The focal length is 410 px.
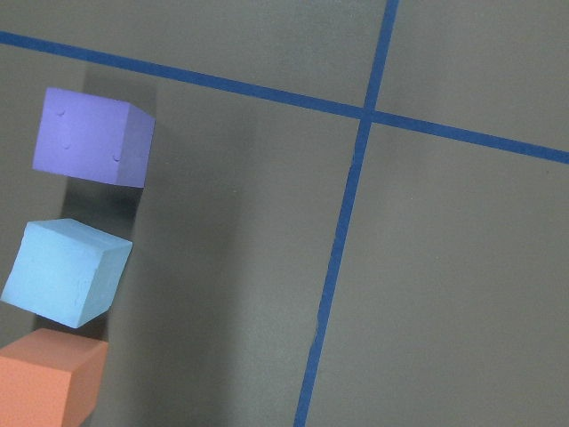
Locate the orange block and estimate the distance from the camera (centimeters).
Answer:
[49,377], 28.3 centimeters

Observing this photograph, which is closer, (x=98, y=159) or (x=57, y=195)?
(x=98, y=159)

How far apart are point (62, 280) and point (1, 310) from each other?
12.3cm

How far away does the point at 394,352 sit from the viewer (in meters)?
0.360

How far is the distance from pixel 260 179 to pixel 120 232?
129 millimetres

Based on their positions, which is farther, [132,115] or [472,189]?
[472,189]

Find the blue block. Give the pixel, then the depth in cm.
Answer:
(63,270), 28.6 cm

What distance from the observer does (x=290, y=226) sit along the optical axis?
35.6 cm

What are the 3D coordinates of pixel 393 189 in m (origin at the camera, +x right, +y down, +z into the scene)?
(0.094, -0.019, 0.356)

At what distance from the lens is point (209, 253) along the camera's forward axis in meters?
0.356

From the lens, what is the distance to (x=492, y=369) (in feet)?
1.184

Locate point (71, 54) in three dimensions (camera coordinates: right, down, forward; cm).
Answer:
(-18.3, -13.5, 35.1)

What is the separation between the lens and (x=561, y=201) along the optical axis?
0.357 metres

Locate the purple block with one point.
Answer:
[92,135]

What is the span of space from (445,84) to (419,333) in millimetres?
218

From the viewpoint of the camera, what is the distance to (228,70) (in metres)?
0.352

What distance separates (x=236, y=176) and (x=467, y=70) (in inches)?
8.63

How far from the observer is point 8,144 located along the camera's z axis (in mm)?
353

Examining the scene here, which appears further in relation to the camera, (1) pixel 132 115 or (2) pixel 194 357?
(2) pixel 194 357

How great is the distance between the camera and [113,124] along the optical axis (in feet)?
0.957
